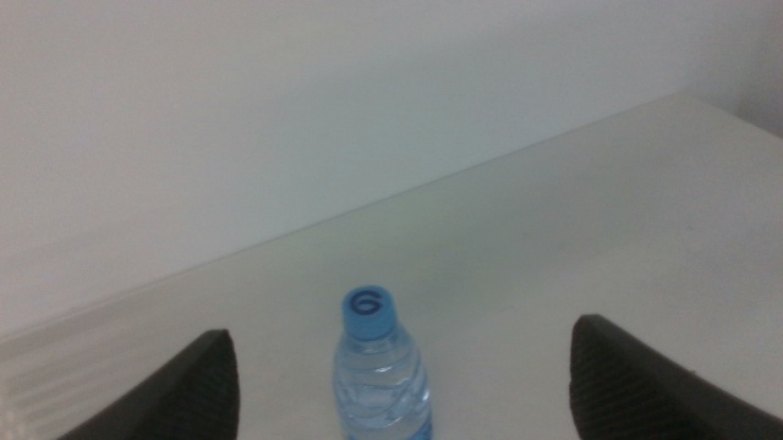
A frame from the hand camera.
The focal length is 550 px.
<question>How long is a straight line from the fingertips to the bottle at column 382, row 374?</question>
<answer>21.8 centimetres</answer>
